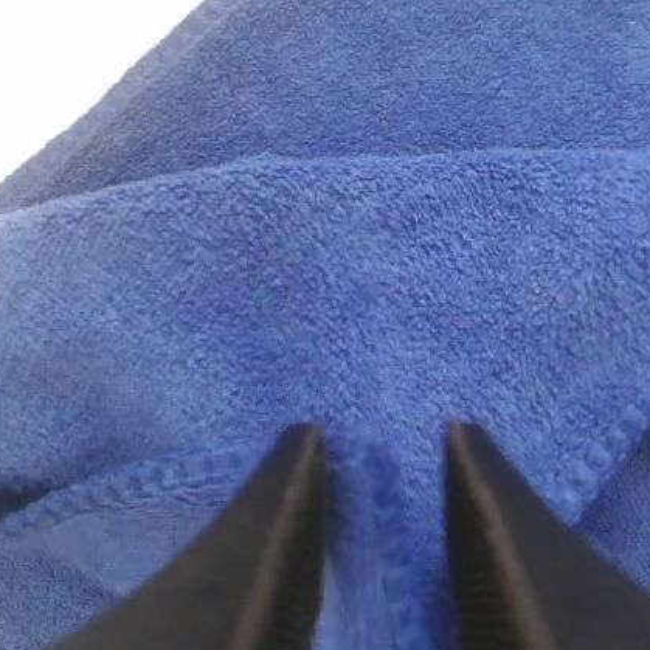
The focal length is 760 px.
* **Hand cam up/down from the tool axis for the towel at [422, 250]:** Up
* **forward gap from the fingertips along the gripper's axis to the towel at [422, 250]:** 3.1 cm
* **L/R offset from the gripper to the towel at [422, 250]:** Right 0.7 cm
